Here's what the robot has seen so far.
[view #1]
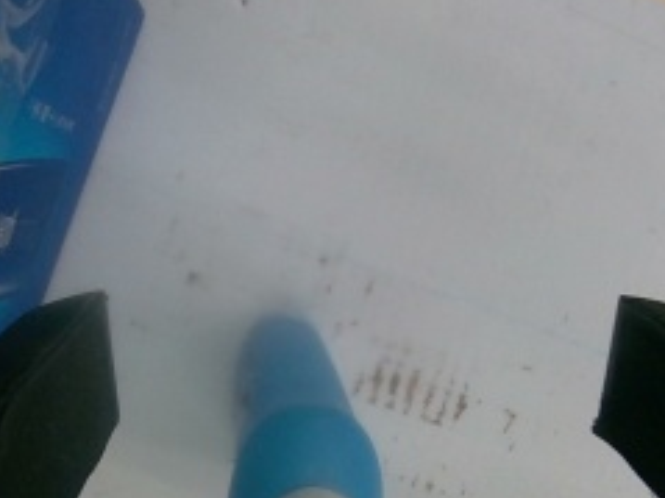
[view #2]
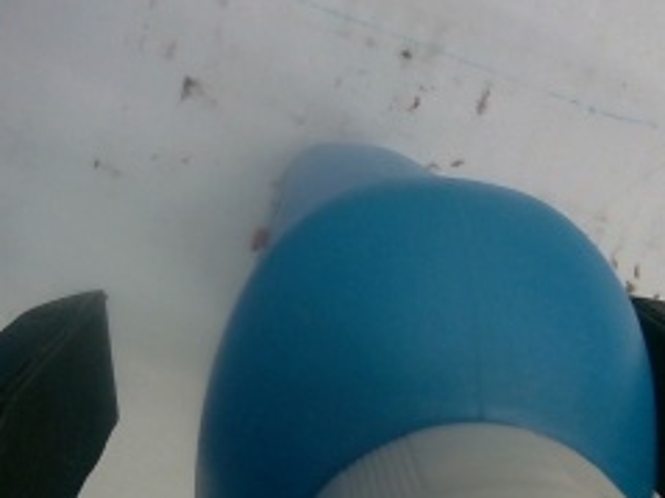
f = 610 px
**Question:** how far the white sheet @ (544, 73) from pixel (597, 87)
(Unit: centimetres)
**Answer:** About 2.0 cm.

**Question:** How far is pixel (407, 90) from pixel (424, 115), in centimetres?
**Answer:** Around 1.1 cm.

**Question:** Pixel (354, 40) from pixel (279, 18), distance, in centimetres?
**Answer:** That's roughly 2.7 cm.

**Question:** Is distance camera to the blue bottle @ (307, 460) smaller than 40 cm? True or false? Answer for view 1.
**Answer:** true

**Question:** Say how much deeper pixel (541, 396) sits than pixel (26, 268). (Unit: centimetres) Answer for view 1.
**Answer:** My estimate is 10.2 cm.

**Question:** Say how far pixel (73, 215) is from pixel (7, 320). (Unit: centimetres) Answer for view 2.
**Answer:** 4.9 cm

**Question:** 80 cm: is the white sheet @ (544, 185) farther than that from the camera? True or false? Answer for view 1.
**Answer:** false

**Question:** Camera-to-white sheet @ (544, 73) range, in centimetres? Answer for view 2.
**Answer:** The depth is 22.1 cm.

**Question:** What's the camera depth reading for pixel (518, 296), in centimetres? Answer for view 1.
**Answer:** The depth is 37.6 cm.

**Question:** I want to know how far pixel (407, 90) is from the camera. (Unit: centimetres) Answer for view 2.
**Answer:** I'd estimate 21.9 cm.

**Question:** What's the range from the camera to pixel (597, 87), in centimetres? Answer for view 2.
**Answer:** 22.3 cm.

